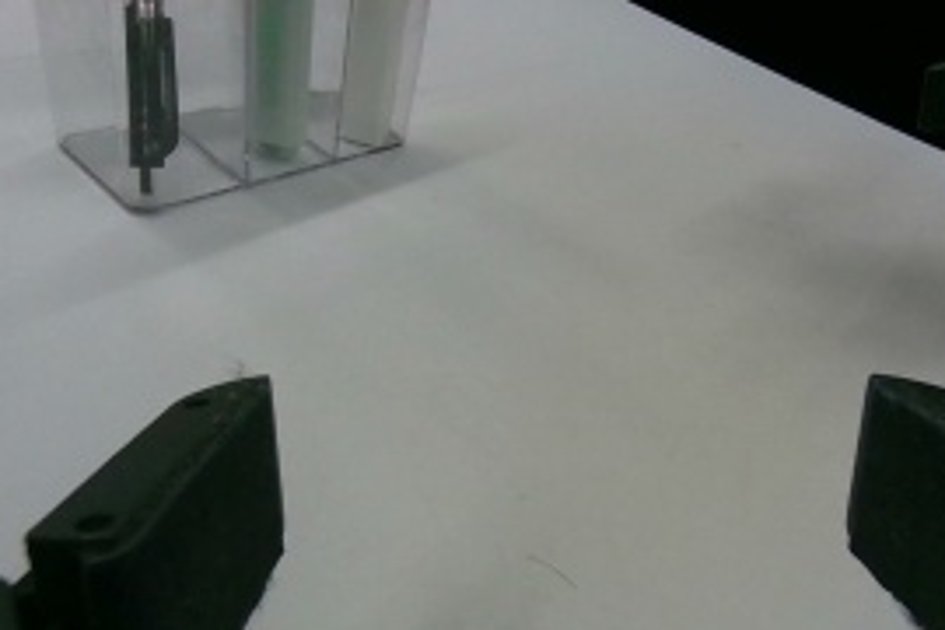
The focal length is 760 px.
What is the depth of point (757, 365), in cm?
27.8
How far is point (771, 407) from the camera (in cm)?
26.1
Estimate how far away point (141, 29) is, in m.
0.22
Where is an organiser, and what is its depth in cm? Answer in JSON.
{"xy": [232, 50], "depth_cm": 24.3}
